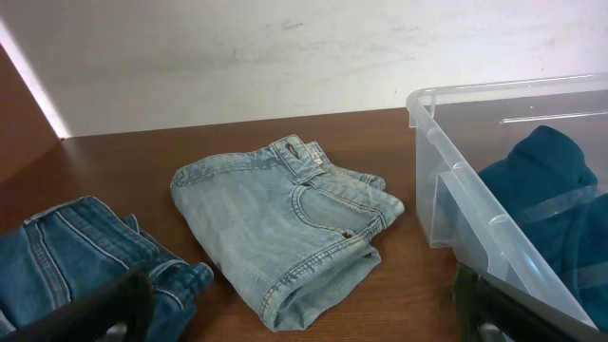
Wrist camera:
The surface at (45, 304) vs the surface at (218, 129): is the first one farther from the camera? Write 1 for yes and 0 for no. 0
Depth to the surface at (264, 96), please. Around 60.2 centimeters.
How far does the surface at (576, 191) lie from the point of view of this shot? Looks like 23.9 centimeters.
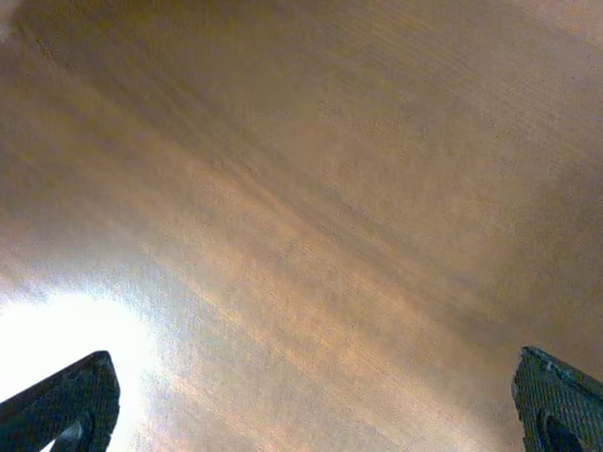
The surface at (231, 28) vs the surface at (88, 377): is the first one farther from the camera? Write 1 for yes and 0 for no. 1
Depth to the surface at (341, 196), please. Around 36.1 centimeters.
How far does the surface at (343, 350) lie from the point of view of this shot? Looks like 34.3 centimeters.
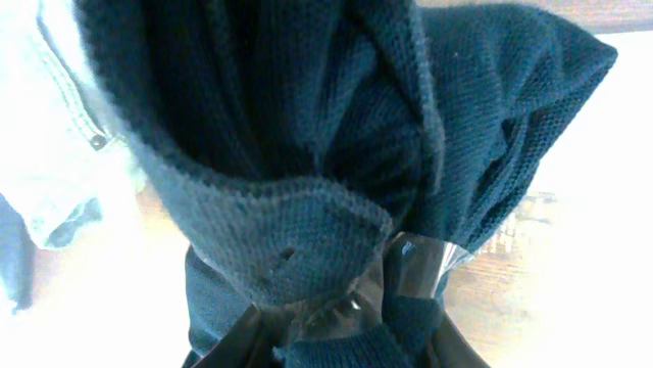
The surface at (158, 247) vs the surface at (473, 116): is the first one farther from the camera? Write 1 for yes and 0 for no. 1
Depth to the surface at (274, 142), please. Around 7.2 centimeters.
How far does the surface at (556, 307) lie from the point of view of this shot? Looks like 17.1 centimeters.
